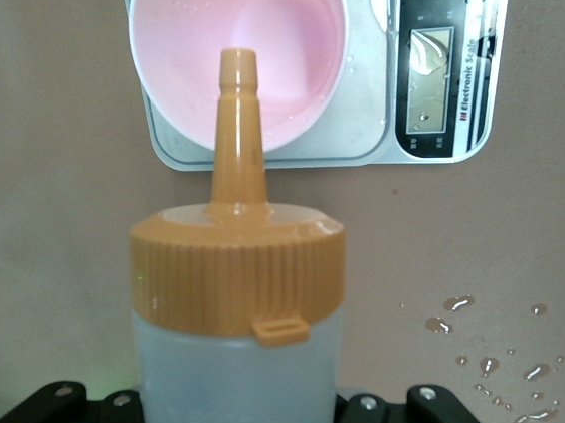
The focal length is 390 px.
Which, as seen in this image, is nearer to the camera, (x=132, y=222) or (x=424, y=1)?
(x=424, y=1)

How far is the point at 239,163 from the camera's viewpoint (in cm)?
14.2

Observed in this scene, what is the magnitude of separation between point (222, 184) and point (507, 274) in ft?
0.736

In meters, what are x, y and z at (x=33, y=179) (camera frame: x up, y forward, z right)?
(0.026, 0.316, -0.204)

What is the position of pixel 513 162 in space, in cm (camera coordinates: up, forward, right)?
(3.0, 23.9, 14.2)

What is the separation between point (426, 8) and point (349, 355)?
25.0 cm

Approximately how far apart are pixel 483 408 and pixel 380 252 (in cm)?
16.1

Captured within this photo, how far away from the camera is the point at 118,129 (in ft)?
0.937

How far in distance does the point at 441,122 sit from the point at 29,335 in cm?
42.0

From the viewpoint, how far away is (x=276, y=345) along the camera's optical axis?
0.071 meters

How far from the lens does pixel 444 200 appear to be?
25.6 centimetres

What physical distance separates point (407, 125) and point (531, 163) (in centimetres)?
8.4

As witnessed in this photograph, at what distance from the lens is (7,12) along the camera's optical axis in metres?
0.271

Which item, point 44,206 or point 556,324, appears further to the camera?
point 44,206

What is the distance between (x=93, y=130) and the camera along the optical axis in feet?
0.950

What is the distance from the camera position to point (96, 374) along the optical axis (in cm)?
38.4

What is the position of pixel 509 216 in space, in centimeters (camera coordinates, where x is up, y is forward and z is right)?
(-0.3, 25.1, 14.7)

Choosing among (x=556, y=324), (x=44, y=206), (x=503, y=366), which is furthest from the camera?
(x=44, y=206)

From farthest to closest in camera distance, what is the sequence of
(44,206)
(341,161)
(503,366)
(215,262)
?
1. (44,206)
2. (503,366)
3. (341,161)
4. (215,262)

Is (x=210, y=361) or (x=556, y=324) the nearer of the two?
(x=210, y=361)

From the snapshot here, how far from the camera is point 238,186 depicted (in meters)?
0.137

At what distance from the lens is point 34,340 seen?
0.385 m

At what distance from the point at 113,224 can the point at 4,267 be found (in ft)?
0.443
